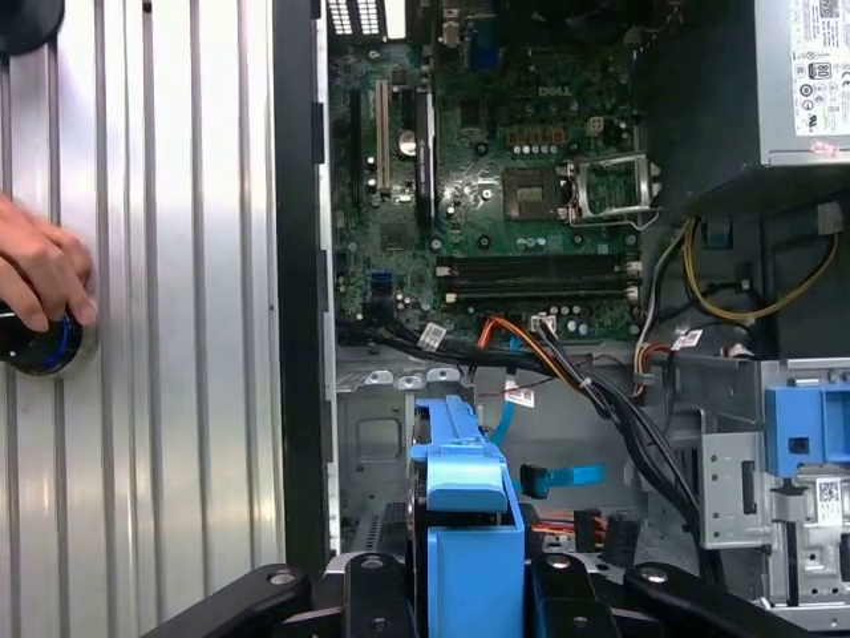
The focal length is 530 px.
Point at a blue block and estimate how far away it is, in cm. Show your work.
Position in the image: (806, 419)
Edges: (806, 388), (809, 464)
Apparent size = √((809 − 806)² + (464 − 388)²) = 76 px
True size ≈ 3.9 cm
Depth = focal length × true size / apparent size = 530 × 3.9 / 76 = 27.2 cm
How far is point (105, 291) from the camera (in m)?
0.437
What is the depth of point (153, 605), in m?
0.429
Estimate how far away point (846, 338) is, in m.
0.346
